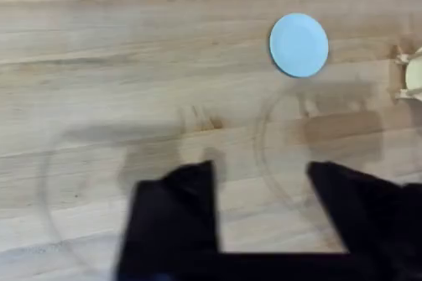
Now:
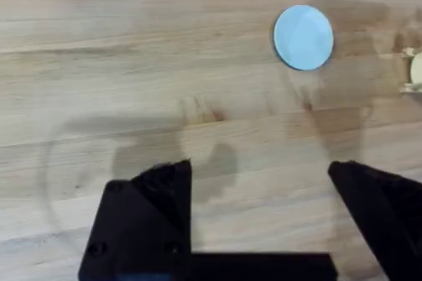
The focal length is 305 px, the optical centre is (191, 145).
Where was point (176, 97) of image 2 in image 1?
[174, 106]
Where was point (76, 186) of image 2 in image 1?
[75, 195]
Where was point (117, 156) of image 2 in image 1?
[116, 165]
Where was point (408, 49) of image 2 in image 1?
[402, 55]
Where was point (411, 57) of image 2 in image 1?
[406, 63]
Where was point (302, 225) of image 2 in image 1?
[301, 231]
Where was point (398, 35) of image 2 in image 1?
[392, 42]
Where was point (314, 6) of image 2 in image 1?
[308, 14]
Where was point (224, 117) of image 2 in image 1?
[222, 125]
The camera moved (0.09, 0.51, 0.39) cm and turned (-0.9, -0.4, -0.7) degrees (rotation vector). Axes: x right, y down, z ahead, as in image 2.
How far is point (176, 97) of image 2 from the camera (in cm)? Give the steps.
Match in image 1: (174, 106)
Lens distortion: small
With the camera's turn undone = (174, 106) rotated by (0.9, 0.4, 0.7) degrees = (177, 101)
Shift in y = 101 - 97 = 4 px, too small to triangulate
Estimated depth ≈ 50.3 cm
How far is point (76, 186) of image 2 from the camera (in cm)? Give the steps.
Match in image 1: (75, 195)
Lens distortion: small
With the camera's turn undone = (75, 195) rotated by (0.9, 0.4, 0.7) degrees = (77, 189)
Shift in y = 189 - 186 = 3 px, too small to triangulate
Estimated depth ≈ 47.1 cm
